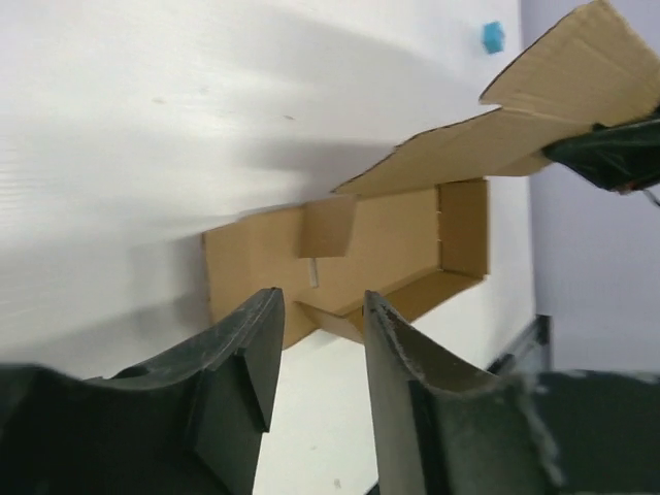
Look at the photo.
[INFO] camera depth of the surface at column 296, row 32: 27.4 centimeters.
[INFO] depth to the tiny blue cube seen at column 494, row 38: 54.6 centimeters.
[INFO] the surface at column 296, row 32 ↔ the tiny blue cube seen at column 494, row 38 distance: 39.2 centimeters.
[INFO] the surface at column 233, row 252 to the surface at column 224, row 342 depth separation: 14.1 centimeters.
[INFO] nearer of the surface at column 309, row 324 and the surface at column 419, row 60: The surface at column 309, row 324.
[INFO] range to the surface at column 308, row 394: 28.2 centimeters.
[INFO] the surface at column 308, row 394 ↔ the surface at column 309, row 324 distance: 4.9 centimeters.
